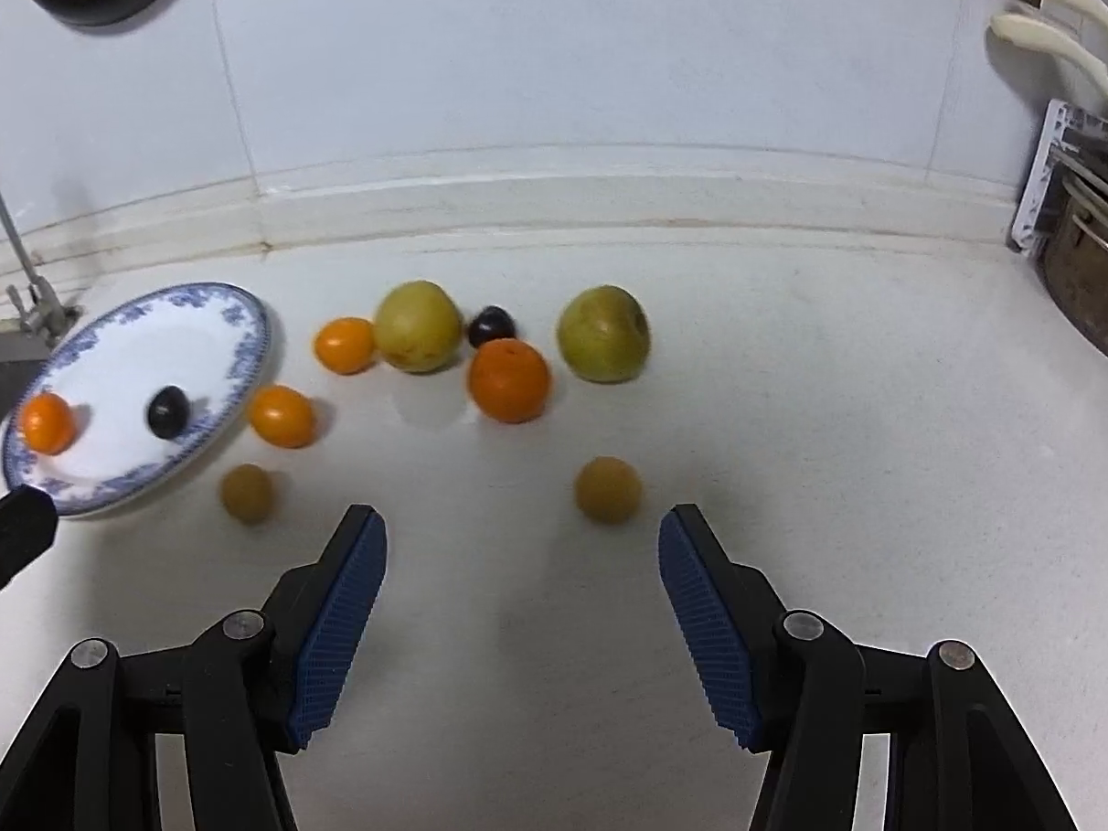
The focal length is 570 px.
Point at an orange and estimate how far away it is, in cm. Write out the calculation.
Pixel: (506, 375)
Opposite edges: (496, 419), (522, 341)
Size in pixels = sqrt((522 - 496)**2 + (419 - 341)**2) = 82 px
Actual size ~ 3.9 cm
Depth = focal length * actual size / size in pixels = 570 * 3.9 / 82 = 27.1 cm
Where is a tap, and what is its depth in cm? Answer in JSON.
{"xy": [48, 322], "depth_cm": 38.2}
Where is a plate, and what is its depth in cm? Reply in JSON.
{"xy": [201, 338], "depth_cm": 34.3}
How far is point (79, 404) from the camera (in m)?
0.300
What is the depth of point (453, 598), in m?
0.209
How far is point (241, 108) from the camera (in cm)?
37.1
